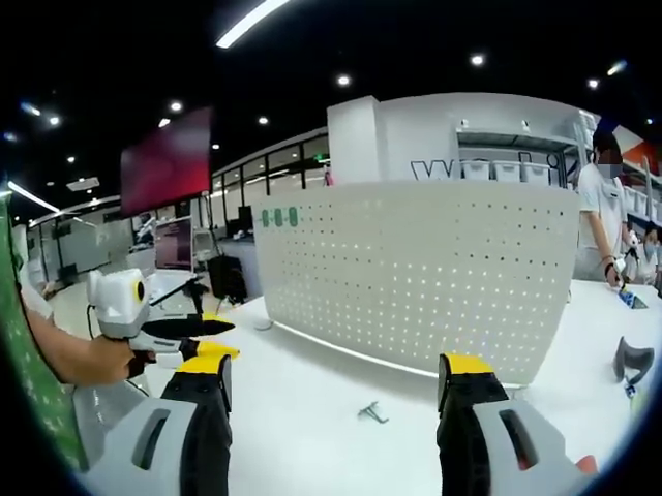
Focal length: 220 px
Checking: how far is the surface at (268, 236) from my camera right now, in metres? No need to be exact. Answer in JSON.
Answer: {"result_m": 0.5}
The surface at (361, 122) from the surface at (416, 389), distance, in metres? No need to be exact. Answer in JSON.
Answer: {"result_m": 2.9}
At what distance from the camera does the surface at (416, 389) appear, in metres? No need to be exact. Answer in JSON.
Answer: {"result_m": 0.3}
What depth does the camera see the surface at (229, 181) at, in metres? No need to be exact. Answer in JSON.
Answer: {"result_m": 5.0}
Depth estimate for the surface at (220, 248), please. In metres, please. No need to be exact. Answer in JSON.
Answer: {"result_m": 2.8}
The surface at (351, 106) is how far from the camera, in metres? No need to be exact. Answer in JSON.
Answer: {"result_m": 2.4}
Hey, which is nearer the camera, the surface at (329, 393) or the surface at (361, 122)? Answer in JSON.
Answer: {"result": "surface at (329, 393)"}
